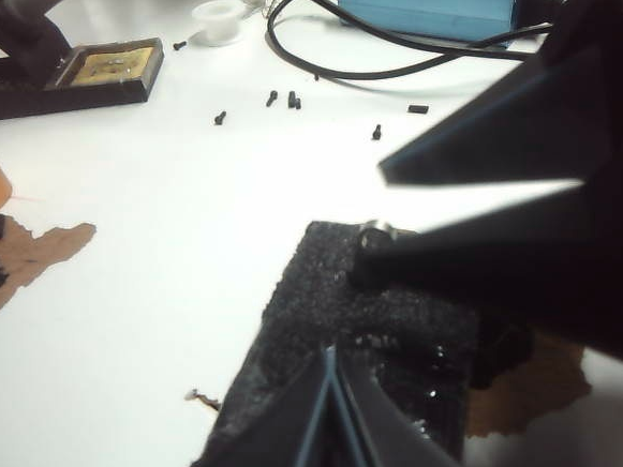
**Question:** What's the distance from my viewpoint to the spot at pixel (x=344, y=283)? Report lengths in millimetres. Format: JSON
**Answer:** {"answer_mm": 169}

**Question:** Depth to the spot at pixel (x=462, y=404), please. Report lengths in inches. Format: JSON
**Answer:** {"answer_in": 5.3}

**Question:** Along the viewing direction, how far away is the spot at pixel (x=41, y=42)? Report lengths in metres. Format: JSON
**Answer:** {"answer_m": 0.351}

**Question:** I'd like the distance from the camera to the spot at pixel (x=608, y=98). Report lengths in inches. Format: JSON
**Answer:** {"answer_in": 4.8}

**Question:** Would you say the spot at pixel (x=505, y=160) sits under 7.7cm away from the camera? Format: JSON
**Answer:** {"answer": false}

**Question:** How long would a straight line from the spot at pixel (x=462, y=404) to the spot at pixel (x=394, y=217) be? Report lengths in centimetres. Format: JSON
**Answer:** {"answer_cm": 11.5}

